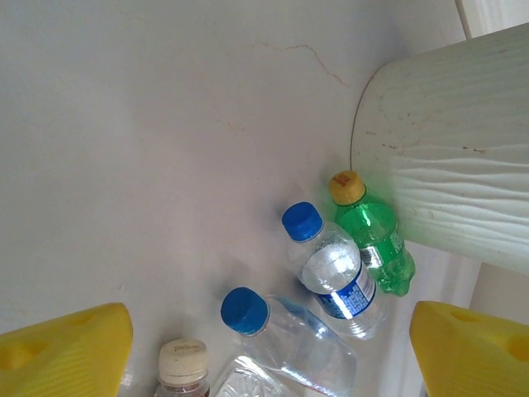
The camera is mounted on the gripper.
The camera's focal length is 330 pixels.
Of the yellow cap at column 345, row 185 and the bottle at column 283, row 337, which is nearer to your fingertips?
Answer: The bottle
